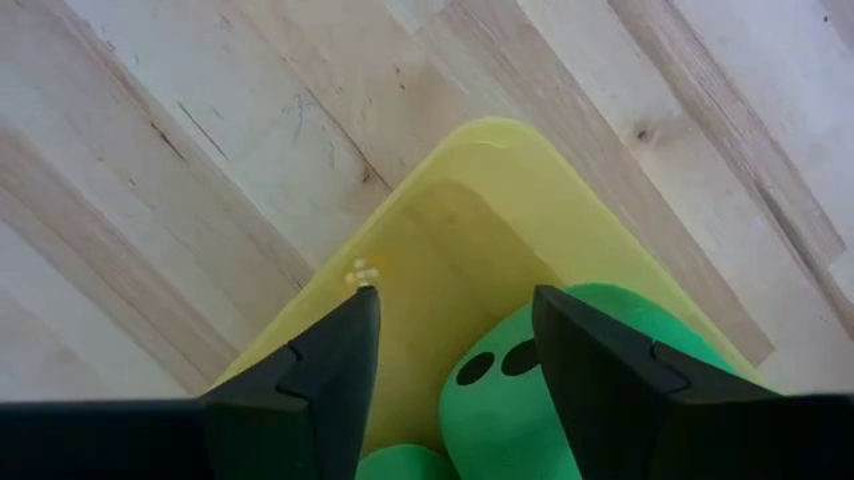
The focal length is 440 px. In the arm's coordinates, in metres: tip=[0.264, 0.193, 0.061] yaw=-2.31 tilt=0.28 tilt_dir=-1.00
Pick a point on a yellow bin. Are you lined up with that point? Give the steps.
Yellow bin: pixel (494, 226)
Going straight down, the gripper lands at: (437, 266)
Offset right in the picture ≈ 0.024 m
Offset up in the picture ≈ 0.017 m
Picture right, in the arm's axes = (cos(yaw), sin(yaw)) = (cos(-2.31), sin(-2.31)) = (-0.674, -0.739)
Picture up, in the arm's axes = (-sin(yaw), cos(yaw)) = (0.739, -0.674)
Move = offset right * picture right + offset up * picture up = 0.024 * (-0.674, -0.739) + 0.017 * (0.739, -0.674) = (-0.004, -0.029) m
Goal = tip + move = (0.264, 0.193) + (-0.004, -0.029) = (0.260, 0.164) m
Distance to move = sqrt((-0.004)^2 + (-0.029)^2) = 0.029 m
Lined up (within 0.02 m)? 0.029 >= 0.02, so no
